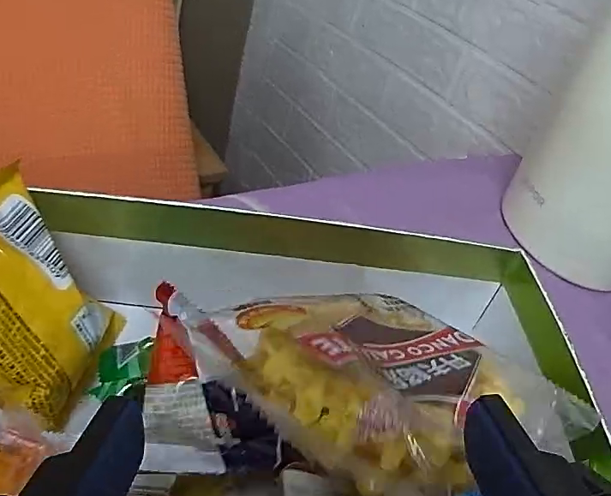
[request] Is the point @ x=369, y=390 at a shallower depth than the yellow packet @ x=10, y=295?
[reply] yes
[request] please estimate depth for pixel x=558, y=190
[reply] approximately 0.339m
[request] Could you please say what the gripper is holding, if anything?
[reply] Nothing clearly held; its fingers look open.
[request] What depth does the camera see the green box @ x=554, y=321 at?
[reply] approximately 0.218m
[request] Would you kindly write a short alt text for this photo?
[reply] A robot gripper reaches over an open box of packaged items on a purple surface beside a white brick-patterned wall.
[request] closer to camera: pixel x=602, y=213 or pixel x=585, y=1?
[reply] pixel x=602, y=213
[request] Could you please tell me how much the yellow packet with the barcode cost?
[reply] I'm sorry, but the price of that packet can't be told from this photo.
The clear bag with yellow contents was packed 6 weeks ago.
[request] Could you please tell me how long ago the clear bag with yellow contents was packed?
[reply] It was packed 6 weeks ago.
